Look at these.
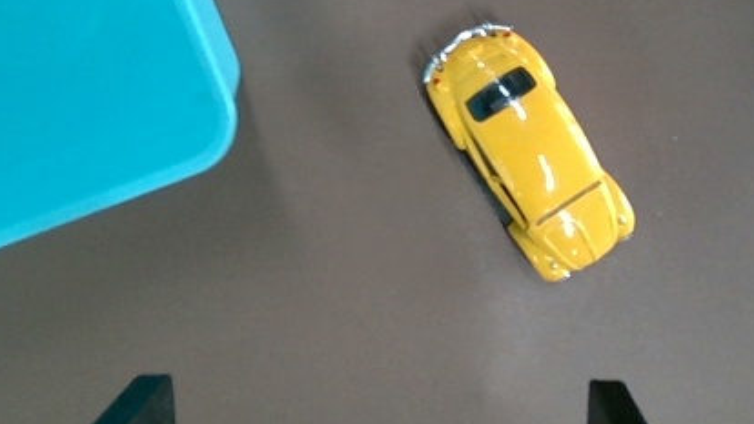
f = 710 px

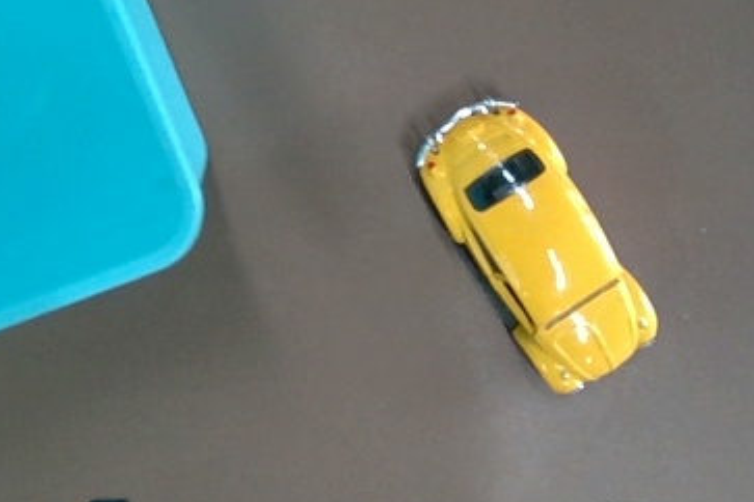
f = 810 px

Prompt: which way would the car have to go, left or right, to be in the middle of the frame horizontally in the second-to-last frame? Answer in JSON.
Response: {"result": "left"}

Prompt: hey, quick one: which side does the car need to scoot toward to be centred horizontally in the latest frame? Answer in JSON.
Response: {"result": "left"}

